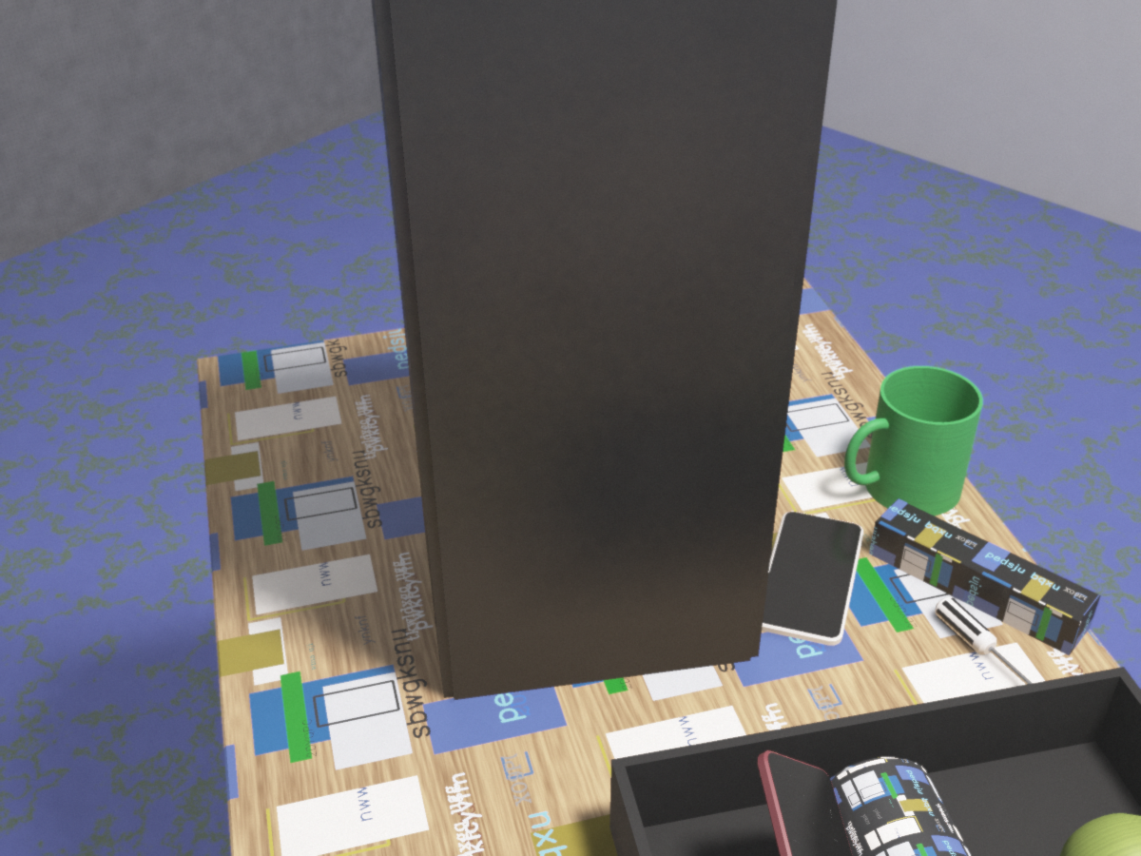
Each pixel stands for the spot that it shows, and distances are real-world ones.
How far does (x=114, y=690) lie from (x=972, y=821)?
1.678 m

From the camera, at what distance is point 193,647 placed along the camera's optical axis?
2270 millimetres

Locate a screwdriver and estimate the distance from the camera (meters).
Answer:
[972, 632], 1.030 meters

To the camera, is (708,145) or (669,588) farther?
(669,588)

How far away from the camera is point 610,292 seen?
798 mm

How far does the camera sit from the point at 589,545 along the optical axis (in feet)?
3.034

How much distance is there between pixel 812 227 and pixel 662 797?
2.770 m

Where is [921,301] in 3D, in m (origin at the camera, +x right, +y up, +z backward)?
(0.869, 0.314, -3.172)

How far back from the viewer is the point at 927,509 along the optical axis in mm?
1162

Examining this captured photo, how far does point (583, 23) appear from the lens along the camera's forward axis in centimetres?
69.2

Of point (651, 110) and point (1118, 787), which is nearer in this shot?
point (651, 110)

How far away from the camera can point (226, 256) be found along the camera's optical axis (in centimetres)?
337.1

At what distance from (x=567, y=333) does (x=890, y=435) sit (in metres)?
0.437

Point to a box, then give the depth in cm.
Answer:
(984,575), 105.1 cm

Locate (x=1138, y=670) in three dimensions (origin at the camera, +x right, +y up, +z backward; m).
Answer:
(0.980, -0.417, -2.213)

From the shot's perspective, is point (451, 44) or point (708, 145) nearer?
point (451, 44)

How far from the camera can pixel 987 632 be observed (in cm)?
102.8

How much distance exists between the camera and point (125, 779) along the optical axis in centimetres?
204.5

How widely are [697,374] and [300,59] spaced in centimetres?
325.1
